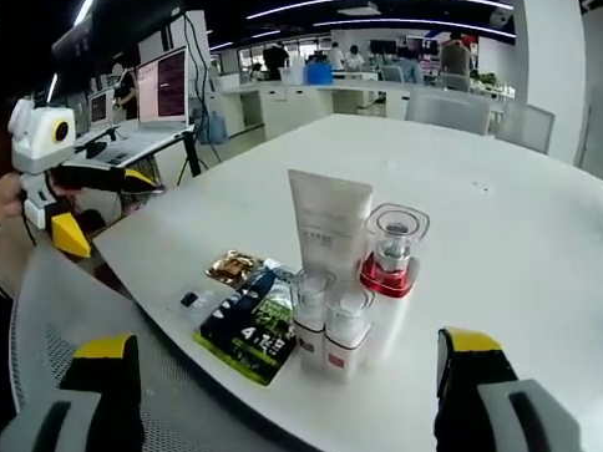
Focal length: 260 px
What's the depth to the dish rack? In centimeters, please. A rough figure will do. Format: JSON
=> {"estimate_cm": null}
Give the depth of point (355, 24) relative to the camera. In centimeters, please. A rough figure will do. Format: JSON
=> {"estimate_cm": 451}
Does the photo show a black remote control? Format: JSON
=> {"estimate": false}
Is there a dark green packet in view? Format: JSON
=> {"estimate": true}
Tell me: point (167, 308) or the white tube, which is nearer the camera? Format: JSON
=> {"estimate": "white tube"}
